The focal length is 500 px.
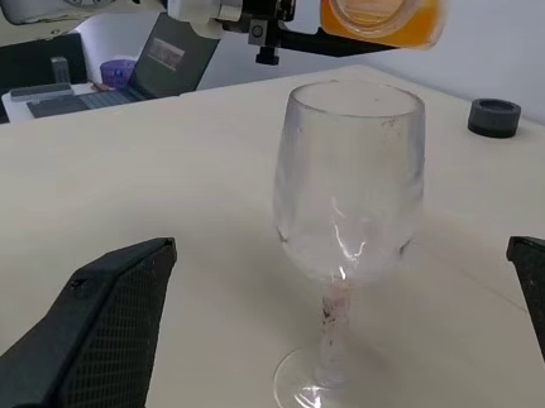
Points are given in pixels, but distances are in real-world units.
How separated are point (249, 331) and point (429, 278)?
0.149 meters

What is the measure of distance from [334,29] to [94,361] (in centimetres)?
21.3

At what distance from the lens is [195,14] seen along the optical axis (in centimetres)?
23.9

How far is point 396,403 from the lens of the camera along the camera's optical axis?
0.284 meters

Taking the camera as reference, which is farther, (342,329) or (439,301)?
(439,301)

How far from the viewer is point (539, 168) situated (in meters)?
0.569

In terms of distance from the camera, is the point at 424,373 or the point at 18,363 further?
the point at 424,373

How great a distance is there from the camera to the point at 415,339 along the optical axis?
0.327 metres

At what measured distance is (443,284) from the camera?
0.379 metres

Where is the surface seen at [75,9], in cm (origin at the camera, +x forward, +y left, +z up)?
(29.2, 11.4, 11.3)

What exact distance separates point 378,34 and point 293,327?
7.71 inches

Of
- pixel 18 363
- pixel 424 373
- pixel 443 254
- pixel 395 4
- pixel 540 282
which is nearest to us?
pixel 18 363

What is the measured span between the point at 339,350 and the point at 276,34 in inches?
6.93

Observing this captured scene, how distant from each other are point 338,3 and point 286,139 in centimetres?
7.1

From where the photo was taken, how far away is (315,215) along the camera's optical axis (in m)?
0.219

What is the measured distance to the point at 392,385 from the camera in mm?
295

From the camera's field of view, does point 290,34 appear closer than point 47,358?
No

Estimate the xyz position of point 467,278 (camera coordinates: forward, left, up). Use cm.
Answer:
(38.6, -15.3, -5.9)

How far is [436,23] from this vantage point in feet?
0.793

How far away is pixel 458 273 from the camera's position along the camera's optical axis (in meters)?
0.393

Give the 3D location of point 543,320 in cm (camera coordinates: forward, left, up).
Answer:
(8.8, -4.9, -2.1)

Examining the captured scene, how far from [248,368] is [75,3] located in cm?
23.8

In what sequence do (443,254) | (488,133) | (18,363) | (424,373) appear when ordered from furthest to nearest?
(488,133)
(443,254)
(424,373)
(18,363)
